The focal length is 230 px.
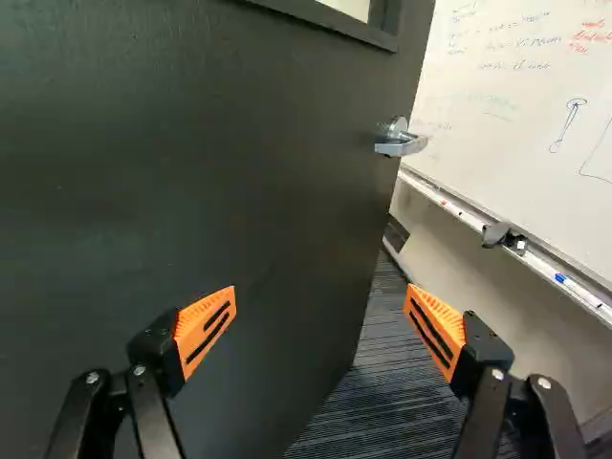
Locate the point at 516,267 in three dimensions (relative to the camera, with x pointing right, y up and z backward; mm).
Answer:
(780, -105, -869)

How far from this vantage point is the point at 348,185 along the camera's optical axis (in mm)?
436

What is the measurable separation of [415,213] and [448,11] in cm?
120.8

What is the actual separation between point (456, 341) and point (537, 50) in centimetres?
95.0

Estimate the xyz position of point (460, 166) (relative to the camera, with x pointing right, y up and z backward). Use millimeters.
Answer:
(622, 310, -966)

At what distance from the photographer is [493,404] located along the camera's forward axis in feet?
0.30

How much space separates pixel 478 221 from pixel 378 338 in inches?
29.05

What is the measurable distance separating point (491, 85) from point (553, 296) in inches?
29.49

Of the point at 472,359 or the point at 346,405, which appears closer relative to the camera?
the point at 472,359

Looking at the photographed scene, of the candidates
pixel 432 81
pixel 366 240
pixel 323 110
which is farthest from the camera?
pixel 432 81

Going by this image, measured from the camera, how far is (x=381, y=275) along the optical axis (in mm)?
1629

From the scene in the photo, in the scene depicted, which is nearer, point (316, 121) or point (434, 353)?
point (434, 353)

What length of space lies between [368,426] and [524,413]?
3.273 feet

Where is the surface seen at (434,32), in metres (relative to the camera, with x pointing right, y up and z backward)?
(0.562, 0.960, -1.045)

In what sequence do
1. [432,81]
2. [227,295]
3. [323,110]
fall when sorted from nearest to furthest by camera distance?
[227,295], [323,110], [432,81]

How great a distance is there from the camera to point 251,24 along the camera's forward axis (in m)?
0.21

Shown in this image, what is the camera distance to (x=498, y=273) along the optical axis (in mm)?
952

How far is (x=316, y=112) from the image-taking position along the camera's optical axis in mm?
307

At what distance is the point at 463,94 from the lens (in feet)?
2.99

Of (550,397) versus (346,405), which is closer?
(550,397)

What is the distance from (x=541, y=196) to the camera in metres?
0.65

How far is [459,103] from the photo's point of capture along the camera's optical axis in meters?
0.94

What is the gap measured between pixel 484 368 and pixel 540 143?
848mm
